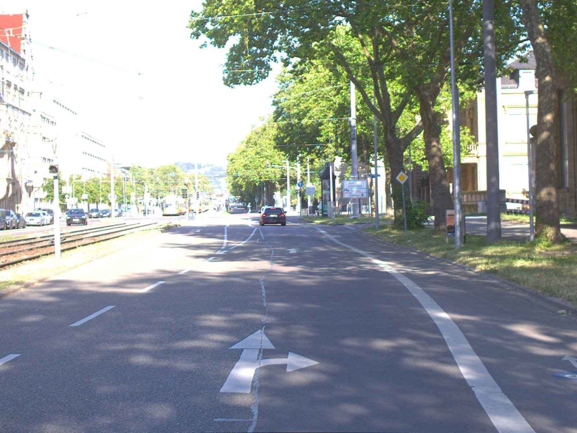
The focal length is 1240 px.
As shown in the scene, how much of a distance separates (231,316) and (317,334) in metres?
2.71

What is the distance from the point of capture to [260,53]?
166 ft

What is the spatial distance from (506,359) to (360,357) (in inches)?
62.5

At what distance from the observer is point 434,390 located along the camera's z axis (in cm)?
1085

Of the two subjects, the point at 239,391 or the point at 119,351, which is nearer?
the point at 239,391

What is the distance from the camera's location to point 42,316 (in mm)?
17897

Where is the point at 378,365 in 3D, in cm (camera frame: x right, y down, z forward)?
(91, 151, 1258)

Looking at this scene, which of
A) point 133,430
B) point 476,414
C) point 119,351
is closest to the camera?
point 133,430

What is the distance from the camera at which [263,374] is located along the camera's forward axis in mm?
11886

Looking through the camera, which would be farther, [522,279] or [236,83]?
[236,83]

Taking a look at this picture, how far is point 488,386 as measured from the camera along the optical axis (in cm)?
1121

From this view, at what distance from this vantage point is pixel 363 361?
1287cm

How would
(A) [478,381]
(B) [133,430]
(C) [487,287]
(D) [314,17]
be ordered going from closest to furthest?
(B) [133,430], (A) [478,381], (C) [487,287], (D) [314,17]

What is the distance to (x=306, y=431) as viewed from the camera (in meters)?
8.71

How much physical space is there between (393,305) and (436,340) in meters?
5.17

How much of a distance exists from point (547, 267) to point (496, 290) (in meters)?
3.66

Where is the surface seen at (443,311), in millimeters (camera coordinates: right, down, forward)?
(2392, 1453, 19041)

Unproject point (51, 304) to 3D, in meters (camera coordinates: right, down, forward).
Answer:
(-3.87, 1.42, 20.19)

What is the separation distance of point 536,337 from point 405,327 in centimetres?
184

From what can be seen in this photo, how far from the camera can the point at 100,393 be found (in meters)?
10.6

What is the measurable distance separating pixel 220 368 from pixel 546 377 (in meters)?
3.18

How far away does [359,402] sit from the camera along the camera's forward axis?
401 inches

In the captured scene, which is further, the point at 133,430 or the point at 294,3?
the point at 294,3
